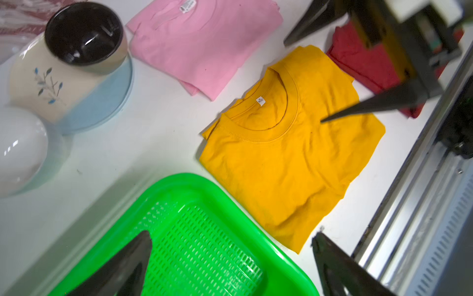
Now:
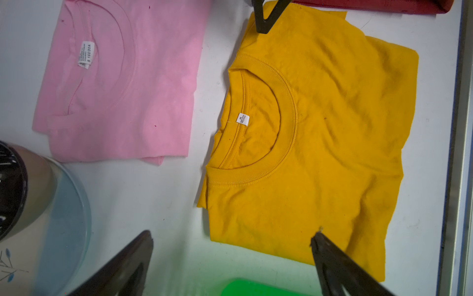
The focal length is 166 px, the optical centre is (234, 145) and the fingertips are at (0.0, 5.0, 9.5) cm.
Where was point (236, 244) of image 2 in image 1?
[213, 174]
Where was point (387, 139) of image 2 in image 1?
[344, 169]
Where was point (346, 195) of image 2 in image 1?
[301, 188]
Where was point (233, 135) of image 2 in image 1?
[249, 106]
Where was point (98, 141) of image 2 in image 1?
[164, 57]
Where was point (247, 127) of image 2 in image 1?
[261, 106]
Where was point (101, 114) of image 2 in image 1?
[176, 43]
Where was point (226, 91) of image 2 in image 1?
[259, 79]
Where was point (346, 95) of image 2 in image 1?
[331, 126]
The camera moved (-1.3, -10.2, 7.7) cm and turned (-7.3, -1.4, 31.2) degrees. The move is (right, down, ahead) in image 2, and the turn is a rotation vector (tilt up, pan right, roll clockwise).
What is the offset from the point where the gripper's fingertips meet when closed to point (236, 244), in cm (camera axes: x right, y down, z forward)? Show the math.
Same point in image 1: (213, 174)
Lens distortion: small
Corrected for the turn = (213, 174) rotated by (7.3, 1.4, -31.2) degrees = (229, 159)
Parallax in y = 159 - 244 = -85 px
Pixels from centre = 159 - 145 = 14 px
Depth = (focal length * move down - pixels from centre * move ahead) / parallax = (166 * (-10.2) - 14 * 7.7) / (-85) = (-1693.2 - 107.8) / (-85) = -1801 / (-85) = 21.2 cm
Right of the camera: about 0.3 cm
Down from the camera: about 11.9 cm
Offset = (right, down, depth) - fingertips = (0.3, 11.9, 21.2) - (0.0, 5.0, 9.5) = (0.3, 6.9, 11.7) cm
Is that point where the fingertips would close? no
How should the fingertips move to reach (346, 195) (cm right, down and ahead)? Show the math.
Same point in image 1: (301, 188)
Lens distortion: small
Corrected for the turn = (301, 188) rotated by (7.3, 1.4, -31.2) degrees = (312, 126)
Parallax in y = 126 - 195 = -69 px
Pixels from centre = 126 - 145 = -19 px
Depth = (focal length * move down - pixels from centre * move ahead) / parallax = (166 * (-10.2) - (-19) * 7.7) / (-69) = (-1693.2 - (-146.3)) / (-69) = -1546.9 / (-69) = 22.4 cm
Right of the camera: about 15.2 cm
Down from the camera: about 6.3 cm
Offset = (right, down, depth) - fingertips = (15.2, 6.3, 22.4) - (0.0, 5.0, 9.5) = (15.2, 1.3, 12.9) cm
Is that point where the fingertips would close? no
